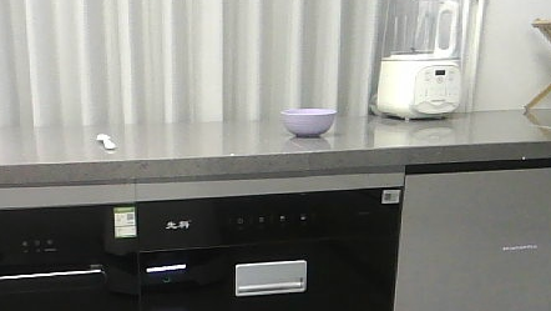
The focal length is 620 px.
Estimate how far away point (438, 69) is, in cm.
169.6
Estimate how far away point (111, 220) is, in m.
1.26
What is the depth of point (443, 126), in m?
1.59
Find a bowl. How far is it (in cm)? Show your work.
Pixel: (304, 123)
Opposite edges: (285, 123), (333, 121)
Span in pixels = sqrt((333 - 285)^2 + (123 - 121)^2) = 48 px
Physical span: about 11.2 cm
Distance from the camera = focal length * physical span / span in pixels = 620 * 11.2 / 48 = 144.7 cm
